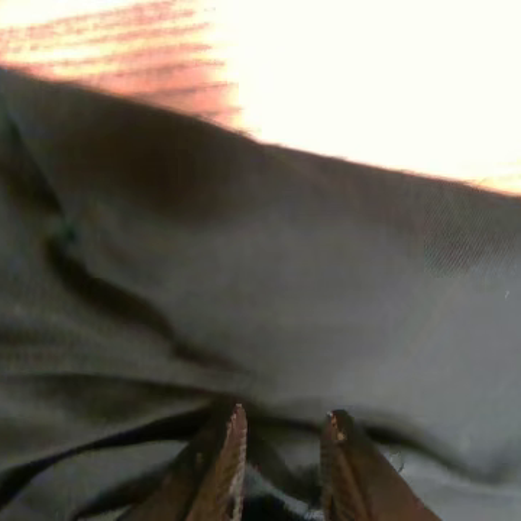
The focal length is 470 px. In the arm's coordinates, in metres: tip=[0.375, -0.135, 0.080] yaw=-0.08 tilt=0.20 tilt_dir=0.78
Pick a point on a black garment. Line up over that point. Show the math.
Black garment: pixel (106, 265)
Where the gripper would land: (256, 291)
Offset right in the image ≈ -0.052 m
Offset up in the image ≈ 0.010 m
Image right, in the arm's axes = (cos(yaw), sin(yaw)) = (cos(-0.08), sin(-0.08)) = (0.997, -0.080)
Image up, in the arm's axes = (-sin(yaw), cos(yaw)) = (0.080, 0.997)
Move = offset right · image right + offset up · image up = -0.052 · (0.997, -0.080) + 0.010 · (0.080, 0.997) = (-0.051, 0.014) m
Target = tip + move = (0.375, -0.135) + (-0.051, 0.014) = (0.324, -0.121) m
Distance to move = √((-0.051)² + 0.014²) = 0.053 m
Lined up already (within 0.02 m)? 0.053 ≥ 0.02, so no
